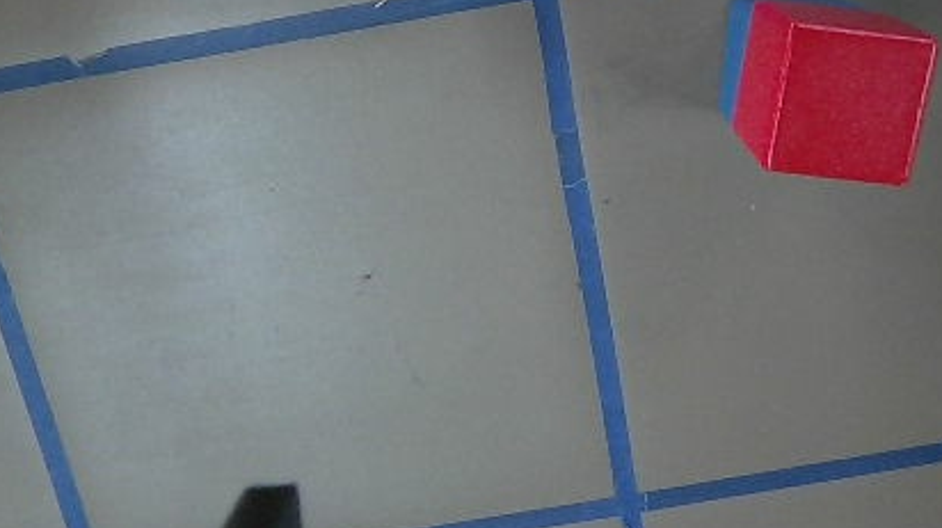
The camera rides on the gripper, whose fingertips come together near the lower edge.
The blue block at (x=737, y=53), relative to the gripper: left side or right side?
right
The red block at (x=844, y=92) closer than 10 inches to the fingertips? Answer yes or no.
yes
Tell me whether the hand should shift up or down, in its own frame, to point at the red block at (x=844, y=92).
up
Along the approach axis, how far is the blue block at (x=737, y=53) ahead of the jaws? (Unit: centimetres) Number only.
24.7
